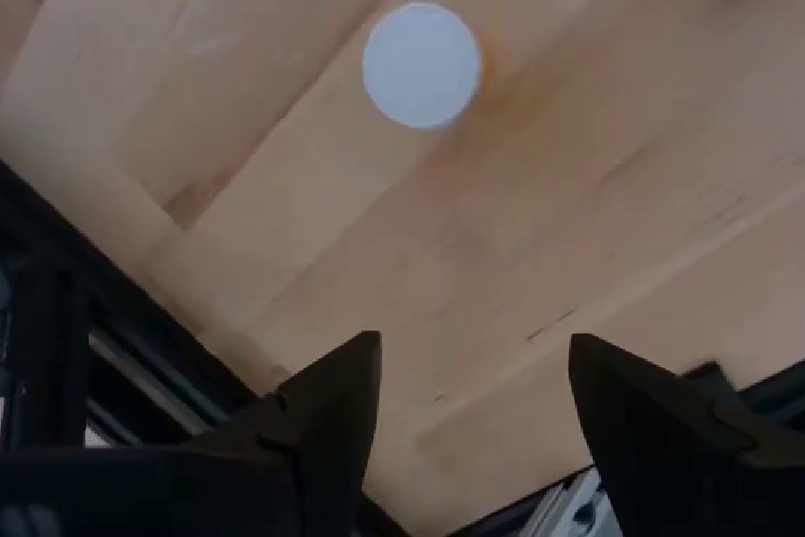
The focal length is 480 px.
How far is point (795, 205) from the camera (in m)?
0.18
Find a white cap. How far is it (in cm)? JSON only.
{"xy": [422, 66], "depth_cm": 12.0}
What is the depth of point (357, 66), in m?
0.18
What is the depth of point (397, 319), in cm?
22.3
